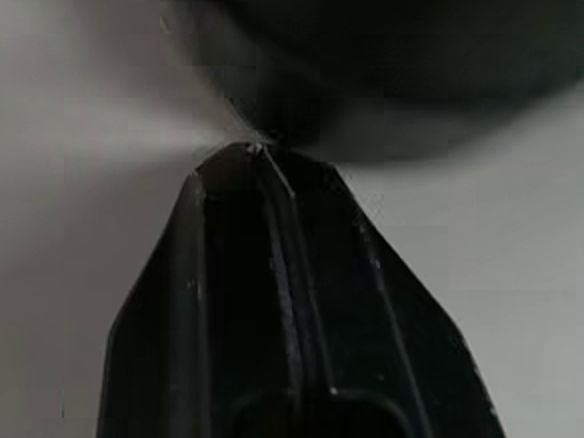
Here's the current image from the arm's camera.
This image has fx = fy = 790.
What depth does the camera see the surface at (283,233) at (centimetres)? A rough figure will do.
Approximately 7 cm.
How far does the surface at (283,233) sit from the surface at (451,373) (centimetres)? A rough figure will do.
It comes to 2 cm.
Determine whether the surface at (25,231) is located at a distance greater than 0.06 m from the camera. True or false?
true
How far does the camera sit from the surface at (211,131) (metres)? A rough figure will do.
That's 0.10 m.
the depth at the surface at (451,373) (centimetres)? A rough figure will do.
7 cm.
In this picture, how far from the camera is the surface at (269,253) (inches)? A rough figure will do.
It's about 3 in away.
